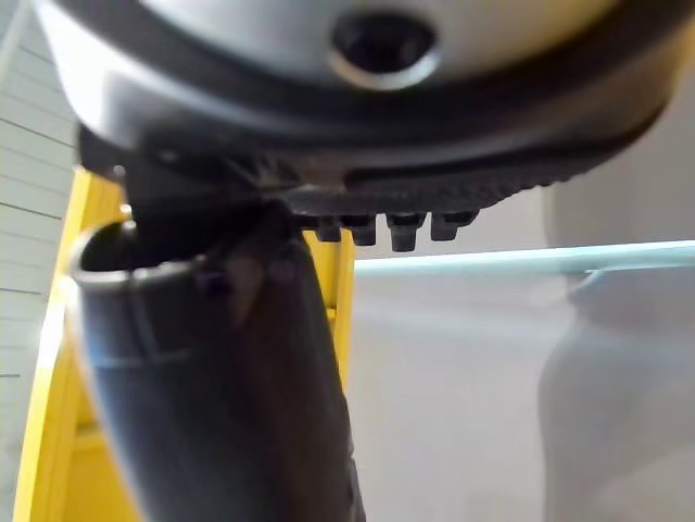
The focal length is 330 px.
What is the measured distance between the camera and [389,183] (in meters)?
0.066

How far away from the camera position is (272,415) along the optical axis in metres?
0.062

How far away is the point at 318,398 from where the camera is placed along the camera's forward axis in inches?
2.81

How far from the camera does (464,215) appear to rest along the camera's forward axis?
0.112m

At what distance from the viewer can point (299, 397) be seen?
0.066 meters

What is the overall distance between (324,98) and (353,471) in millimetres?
96

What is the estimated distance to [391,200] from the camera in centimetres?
7.5

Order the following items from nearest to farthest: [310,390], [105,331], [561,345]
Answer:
[105,331], [310,390], [561,345]

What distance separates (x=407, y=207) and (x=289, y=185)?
0.032m

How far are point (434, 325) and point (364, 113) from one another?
738 mm

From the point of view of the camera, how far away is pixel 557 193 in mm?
699

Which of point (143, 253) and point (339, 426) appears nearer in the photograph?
point (143, 253)

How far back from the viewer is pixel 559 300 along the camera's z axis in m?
0.660

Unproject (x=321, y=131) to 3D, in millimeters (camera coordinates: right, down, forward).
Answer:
(-6, -23, 54)

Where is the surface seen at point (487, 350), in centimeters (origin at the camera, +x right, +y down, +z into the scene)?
(27.8, 17.6, 69.6)

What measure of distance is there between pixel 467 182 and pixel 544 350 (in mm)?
704

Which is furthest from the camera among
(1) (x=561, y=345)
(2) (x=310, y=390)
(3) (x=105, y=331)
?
(1) (x=561, y=345)

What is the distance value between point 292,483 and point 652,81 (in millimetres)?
104

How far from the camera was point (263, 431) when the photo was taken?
6.1cm

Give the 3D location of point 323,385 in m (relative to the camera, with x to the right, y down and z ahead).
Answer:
(-0.007, 0.026, 0.071)

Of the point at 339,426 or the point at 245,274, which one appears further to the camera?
the point at 339,426
